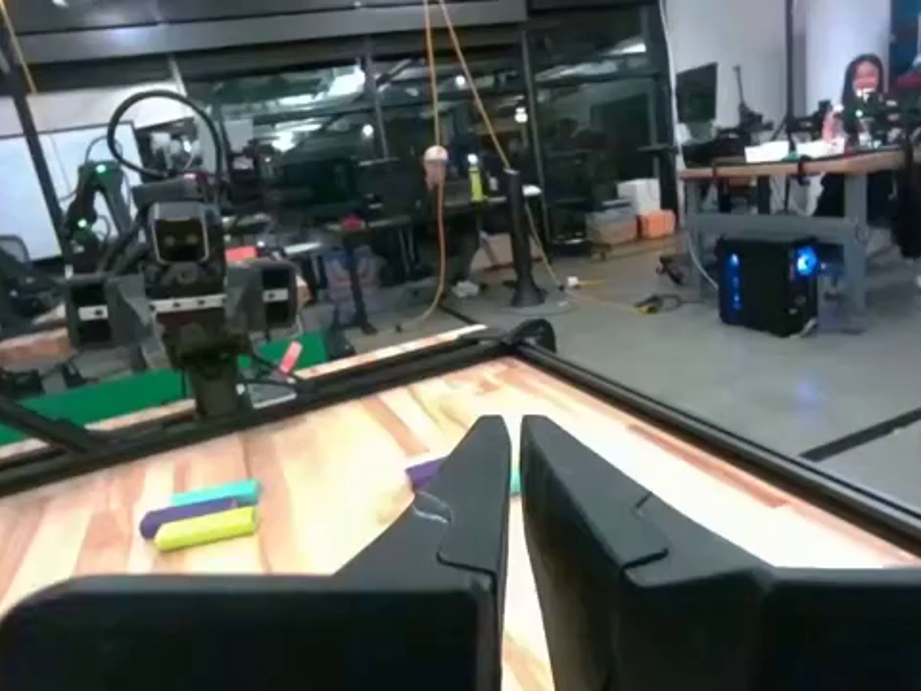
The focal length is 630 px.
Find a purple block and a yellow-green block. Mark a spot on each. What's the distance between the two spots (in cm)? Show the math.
Purple block: at (185, 511), depth ≈ 52.1 cm
Yellow-green block: at (231, 524), depth ≈ 49.6 cm
Offset across the image ≈ 4.9 cm
Depth offset = 52.1 - 49.6 = 2.5 cm
Total distance = √(offset across the image² + depth offset²) = √(4.9² + 2.5²) = 5.5 cm
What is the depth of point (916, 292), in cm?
347.7
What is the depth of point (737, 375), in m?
2.793
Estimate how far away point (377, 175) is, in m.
4.055
